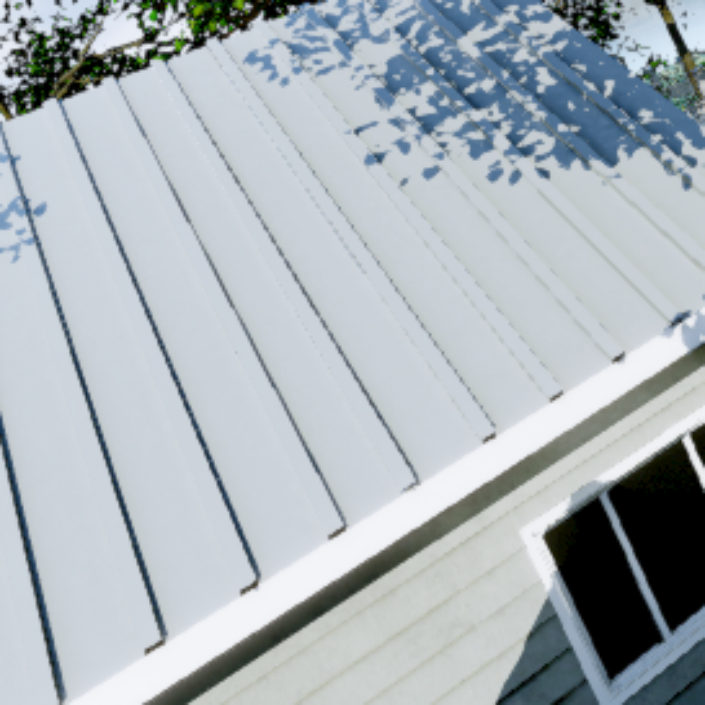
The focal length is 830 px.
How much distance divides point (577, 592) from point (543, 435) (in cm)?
138

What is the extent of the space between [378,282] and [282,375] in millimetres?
862

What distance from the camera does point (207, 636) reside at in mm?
4750

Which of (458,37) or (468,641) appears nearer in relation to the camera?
(468,641)

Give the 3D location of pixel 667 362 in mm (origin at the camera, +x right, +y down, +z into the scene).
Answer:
(1987, 63, 5099)

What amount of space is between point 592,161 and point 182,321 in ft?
10.3

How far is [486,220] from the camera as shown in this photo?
5806mm

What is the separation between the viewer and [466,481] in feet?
16.2

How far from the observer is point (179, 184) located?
6.59 metres

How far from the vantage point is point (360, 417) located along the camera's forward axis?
511cm

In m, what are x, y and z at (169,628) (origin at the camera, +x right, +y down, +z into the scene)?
(-0.87, 1.32, 4.75)

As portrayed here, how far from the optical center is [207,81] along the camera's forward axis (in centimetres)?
729

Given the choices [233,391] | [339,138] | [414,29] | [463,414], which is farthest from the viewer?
[414,29]

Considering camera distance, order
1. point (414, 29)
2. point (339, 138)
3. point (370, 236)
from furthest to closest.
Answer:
point (414, 29) > point (339, 138) > point (370, 236)

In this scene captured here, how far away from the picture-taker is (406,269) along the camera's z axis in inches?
225

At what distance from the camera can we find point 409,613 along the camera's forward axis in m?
5.48

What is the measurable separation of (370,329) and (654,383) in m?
2.00

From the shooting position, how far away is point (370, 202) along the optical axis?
20.1 feet

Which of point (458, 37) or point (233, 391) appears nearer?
point (233, 391)

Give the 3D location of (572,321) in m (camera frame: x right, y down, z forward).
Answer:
(1.41, -0.21, 5.24)

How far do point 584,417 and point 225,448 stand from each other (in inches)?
83.9

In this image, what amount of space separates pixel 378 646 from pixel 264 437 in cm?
144

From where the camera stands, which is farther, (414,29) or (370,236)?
(414,29)
